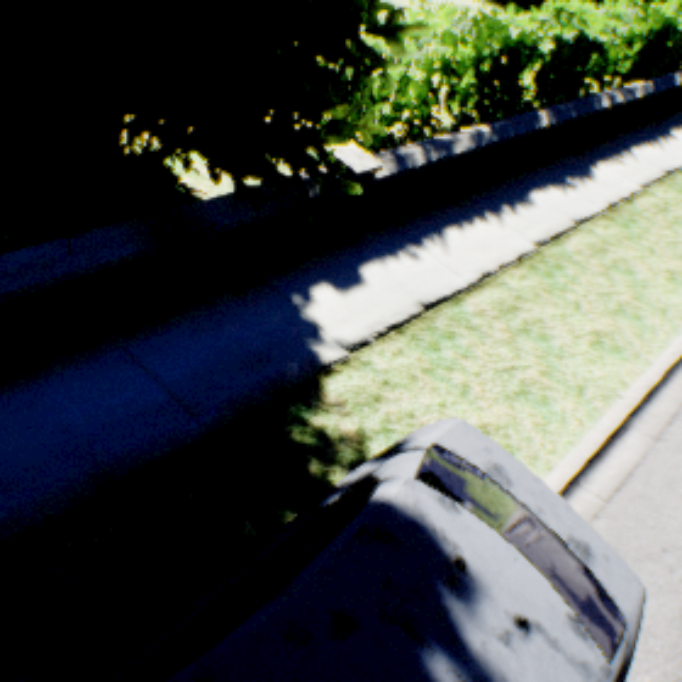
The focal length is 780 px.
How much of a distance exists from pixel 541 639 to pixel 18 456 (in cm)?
342

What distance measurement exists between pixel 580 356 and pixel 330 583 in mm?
5828

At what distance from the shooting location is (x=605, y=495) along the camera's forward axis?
7.12m

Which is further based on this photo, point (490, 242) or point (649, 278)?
point (649, 278)

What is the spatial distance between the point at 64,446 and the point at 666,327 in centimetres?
737

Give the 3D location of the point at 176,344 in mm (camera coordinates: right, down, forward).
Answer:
(-1365, 34, 6348)

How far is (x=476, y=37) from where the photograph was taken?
10383mm

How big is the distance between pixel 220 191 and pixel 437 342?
115 inches

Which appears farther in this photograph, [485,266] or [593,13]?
[593,13]

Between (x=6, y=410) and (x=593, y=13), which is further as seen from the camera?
(x=593, y=13)

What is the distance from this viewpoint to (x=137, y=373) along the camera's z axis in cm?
596

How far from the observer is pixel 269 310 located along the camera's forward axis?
7.12 m

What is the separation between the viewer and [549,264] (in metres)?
9.79

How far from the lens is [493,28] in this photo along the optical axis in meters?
10.2

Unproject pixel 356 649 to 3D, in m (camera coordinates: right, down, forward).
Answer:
(0.06, 1.25, 3.15)

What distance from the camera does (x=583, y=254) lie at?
407 inches

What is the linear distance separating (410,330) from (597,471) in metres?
2.17

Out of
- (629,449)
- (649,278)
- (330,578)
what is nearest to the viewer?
(330,578)

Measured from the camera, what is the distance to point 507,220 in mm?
10301

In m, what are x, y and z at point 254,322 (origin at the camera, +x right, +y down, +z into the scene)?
(-0.78, -0.16, 6.92)

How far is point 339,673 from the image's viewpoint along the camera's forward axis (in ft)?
10.00

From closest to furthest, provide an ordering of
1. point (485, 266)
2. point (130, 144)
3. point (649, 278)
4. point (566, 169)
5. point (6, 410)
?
1. point (6, 410)
2. point (130, 144)
3. point (485, 266)
4. point (649, 278)
5. point (566, 169)

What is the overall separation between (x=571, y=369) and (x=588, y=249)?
2.86m
